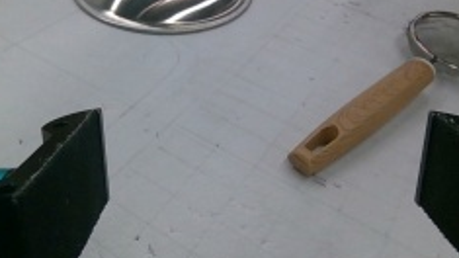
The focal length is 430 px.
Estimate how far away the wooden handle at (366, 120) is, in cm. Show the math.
Physical size ≈ 2.1 cm
Edges: (352, 101), (374, 131)
Size in the image = √((374 − 352)² + (131 − 101)²) = 37 px
Distance = focal length × physical size ÷ size in the image = 430 × 2.1 ÷ 37 = 24.4 cm
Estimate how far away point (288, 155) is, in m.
0.223
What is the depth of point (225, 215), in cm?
20.1
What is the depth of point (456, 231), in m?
0.084
